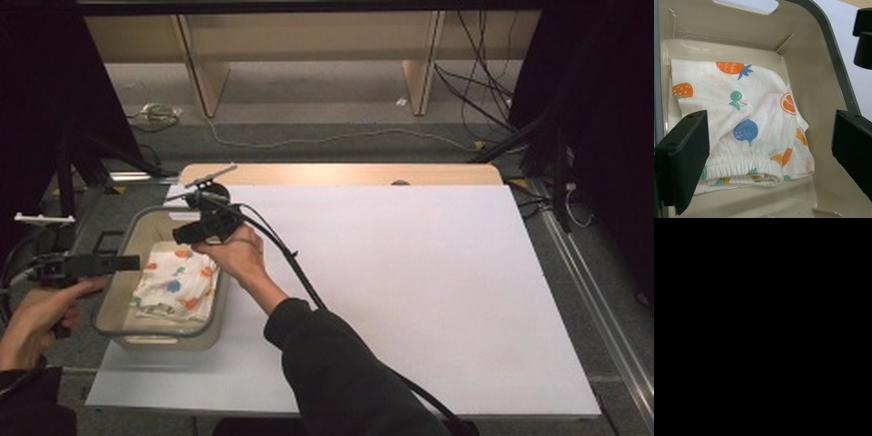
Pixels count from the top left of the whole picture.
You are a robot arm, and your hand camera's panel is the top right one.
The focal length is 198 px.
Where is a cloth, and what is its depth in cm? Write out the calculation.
Position in the image: (745, 127)
Endpoints: (735, 62), (747, 185)
Apparent size = sqrt((747 - 735)^2 + (185 - 62)^2) = 124 px
Real size: about 14.2 cm
Distance from the camera = focal length * real size / apparent size = 198 * 14.2 / 124 = 22.7 cm
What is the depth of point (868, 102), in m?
0.382
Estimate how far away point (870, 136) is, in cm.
7.6
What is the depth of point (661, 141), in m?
0.070
